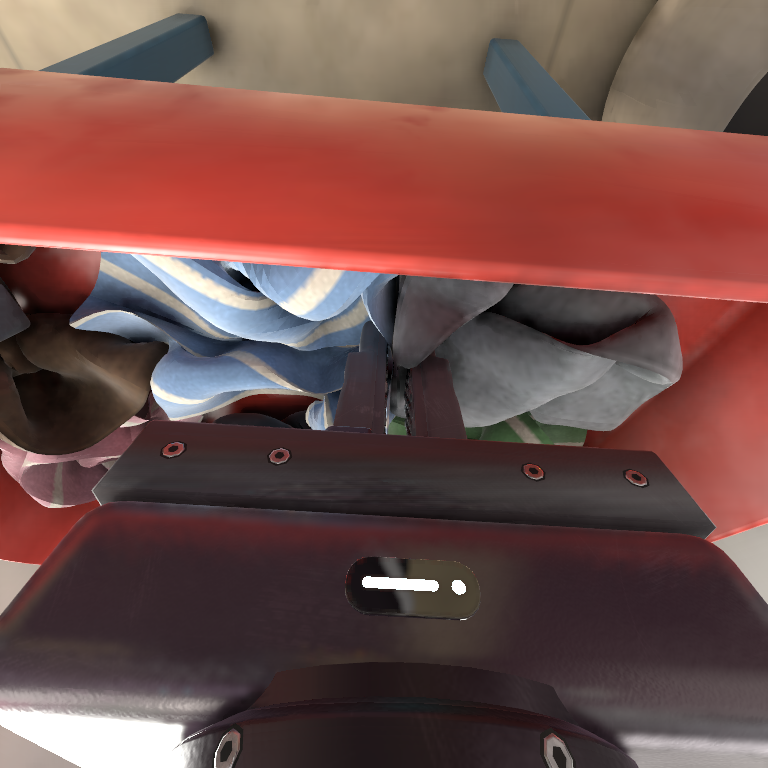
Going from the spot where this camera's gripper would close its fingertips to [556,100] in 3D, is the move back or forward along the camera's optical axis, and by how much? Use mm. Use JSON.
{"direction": "forward", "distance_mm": 90}

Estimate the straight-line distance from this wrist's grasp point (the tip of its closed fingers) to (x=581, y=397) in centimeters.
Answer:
9.1

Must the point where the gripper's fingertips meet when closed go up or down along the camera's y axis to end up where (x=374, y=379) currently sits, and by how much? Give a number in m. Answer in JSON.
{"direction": "down", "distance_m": 0.018}

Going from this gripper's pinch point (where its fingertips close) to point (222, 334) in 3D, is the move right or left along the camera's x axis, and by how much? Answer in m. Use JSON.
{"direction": "left", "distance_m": 0.075}

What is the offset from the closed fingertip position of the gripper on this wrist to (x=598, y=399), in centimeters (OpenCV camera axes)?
(9.5, 2.6, 0.8)

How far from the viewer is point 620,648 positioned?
0.047 m

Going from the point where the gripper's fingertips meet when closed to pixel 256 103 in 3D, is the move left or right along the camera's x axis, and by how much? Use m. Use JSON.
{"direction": "left", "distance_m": 0.038}

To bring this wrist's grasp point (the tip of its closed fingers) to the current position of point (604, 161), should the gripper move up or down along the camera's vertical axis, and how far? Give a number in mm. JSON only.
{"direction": "up", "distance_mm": 32}

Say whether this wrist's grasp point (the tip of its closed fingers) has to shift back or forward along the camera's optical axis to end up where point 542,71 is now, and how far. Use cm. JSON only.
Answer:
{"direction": "forward", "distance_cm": 13.9}

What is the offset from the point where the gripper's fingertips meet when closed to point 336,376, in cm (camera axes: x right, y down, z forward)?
(-2.8, 1.5, 1.1)

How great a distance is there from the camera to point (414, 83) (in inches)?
16.39

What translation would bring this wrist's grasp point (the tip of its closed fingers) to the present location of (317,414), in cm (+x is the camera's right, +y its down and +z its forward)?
(-3.8, 3.4, 1.3)

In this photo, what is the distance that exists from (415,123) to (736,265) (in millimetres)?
75

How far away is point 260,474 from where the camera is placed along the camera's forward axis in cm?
6.8

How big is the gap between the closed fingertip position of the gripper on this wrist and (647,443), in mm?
152

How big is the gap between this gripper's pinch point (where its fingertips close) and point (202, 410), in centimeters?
11.0

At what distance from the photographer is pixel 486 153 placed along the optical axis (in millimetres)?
82

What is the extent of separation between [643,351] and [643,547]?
8.0cm

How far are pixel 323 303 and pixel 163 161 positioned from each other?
4.9cm

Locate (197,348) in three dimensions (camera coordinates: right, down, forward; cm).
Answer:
(-8.3, -1.6, 16.2)
